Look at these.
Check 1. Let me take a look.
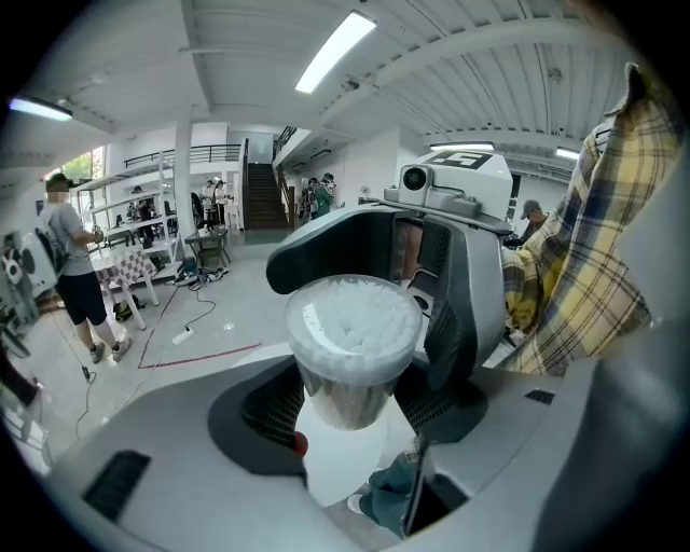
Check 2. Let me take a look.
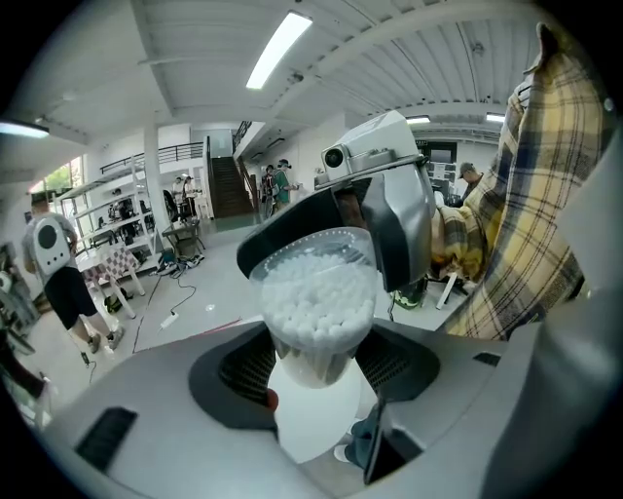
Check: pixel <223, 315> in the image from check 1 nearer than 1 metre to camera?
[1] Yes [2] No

[2] No

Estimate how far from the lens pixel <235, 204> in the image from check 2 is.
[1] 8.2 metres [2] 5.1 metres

[2] 5.1 metres

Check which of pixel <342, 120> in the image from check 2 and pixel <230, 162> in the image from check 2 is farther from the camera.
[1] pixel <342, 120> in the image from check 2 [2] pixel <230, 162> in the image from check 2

[2] pixel <230, 162> in the image from check 2

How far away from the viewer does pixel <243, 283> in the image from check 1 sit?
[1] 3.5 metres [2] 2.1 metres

[2] 2.1 metres

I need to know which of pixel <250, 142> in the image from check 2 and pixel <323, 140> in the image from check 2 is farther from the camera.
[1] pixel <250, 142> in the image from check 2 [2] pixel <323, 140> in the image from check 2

[1] pixel <250, 142> in the image from check 2

